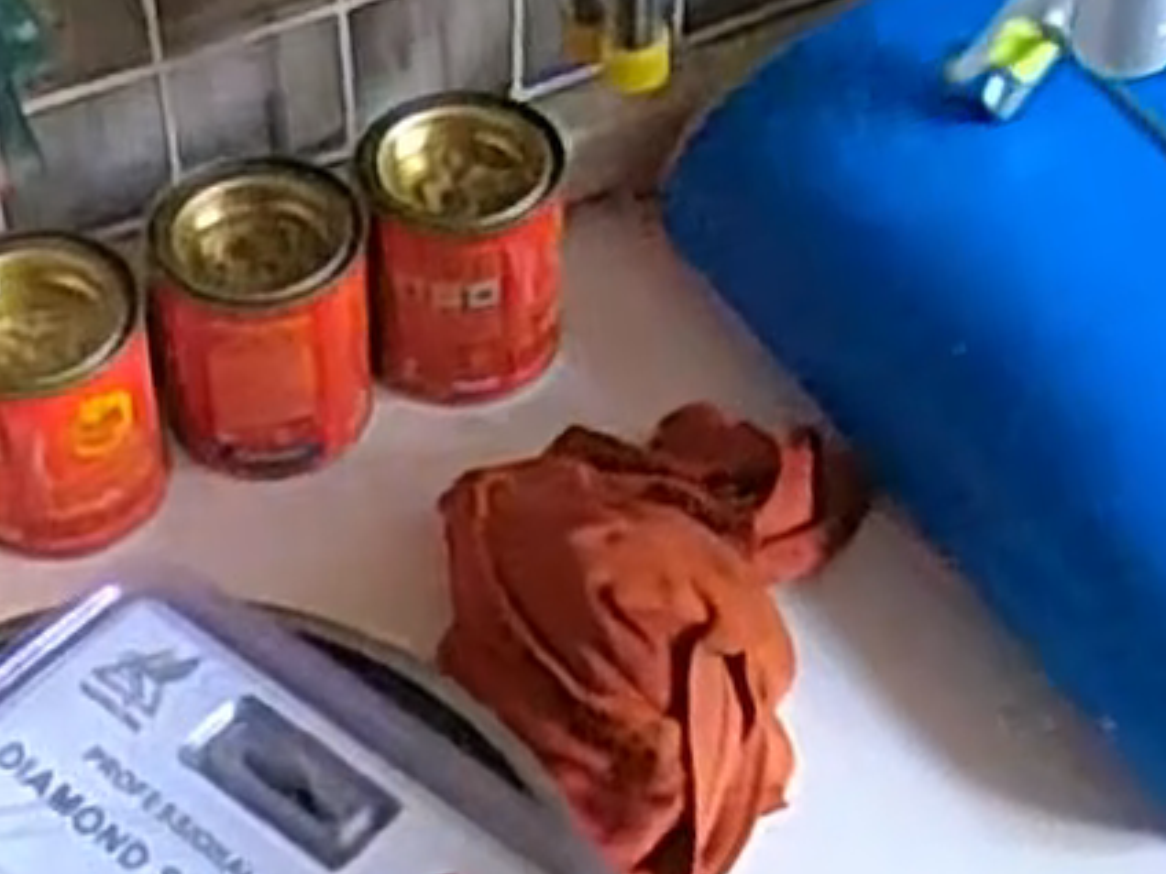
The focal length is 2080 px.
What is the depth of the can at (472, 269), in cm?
55.9
